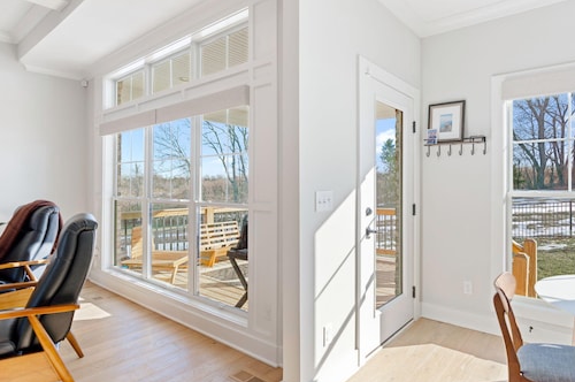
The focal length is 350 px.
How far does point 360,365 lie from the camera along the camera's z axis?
7.68 feet

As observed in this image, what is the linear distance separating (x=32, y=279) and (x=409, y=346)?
115 inches

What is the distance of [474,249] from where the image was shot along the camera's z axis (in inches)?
112

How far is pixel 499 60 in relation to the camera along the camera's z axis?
2.66m

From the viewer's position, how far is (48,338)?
1.97 meters

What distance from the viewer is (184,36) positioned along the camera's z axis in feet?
10.3

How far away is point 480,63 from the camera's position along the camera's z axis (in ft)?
9.04

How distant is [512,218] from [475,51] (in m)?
1.43

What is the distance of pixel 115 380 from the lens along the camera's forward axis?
7.65 feet

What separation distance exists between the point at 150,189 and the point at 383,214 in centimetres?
253

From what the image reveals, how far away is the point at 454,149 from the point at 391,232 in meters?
0.95

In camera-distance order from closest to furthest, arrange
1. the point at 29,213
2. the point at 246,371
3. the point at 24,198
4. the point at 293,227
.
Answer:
1. the point at 293,227
2. the point at 246,371
3. the point at 29,213
4. the point at 24,198

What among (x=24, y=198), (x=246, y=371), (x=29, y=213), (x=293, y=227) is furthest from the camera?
(x=24, y=198)

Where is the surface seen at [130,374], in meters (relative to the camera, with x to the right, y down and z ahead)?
(-1.00, 1.17, 2.39)

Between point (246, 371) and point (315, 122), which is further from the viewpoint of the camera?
point (246, 371)

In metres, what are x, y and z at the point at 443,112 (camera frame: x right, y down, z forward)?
(1.39, -0.70, 2.95)

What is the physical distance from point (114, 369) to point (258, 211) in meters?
1.38

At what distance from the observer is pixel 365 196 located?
7.89 feet

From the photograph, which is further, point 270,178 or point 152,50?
point 152,50

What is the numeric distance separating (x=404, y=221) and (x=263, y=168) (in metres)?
1.29

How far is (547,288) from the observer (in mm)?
1589

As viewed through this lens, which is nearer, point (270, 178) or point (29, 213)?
point (270, 178)

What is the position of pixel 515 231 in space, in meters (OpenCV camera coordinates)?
(1.88, 0.33, 2.75)
